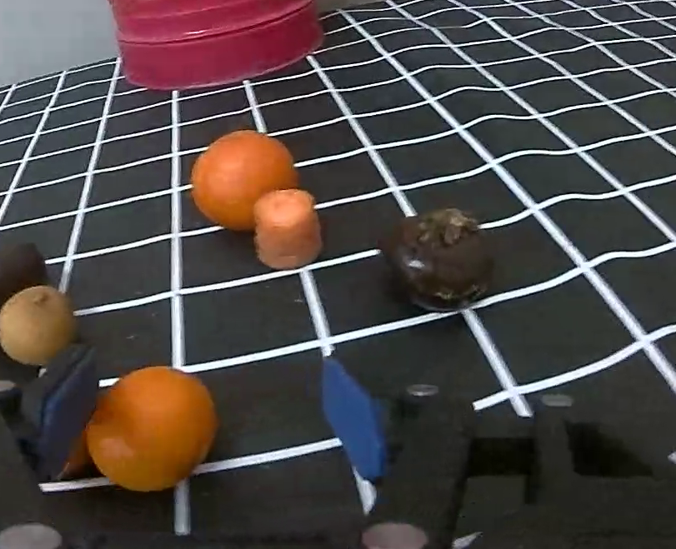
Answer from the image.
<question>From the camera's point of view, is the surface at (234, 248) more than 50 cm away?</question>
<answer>no</answer>
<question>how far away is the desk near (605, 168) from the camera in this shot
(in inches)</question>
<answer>10.2 in</answer>
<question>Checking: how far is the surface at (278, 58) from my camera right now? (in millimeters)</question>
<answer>392 mm</answer>
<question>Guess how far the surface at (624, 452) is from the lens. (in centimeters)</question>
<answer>8.4 cm</answer>
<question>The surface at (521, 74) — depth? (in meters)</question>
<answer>0.350 m</answer>
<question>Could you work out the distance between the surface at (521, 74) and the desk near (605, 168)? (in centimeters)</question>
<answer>11.6 cm</answer>
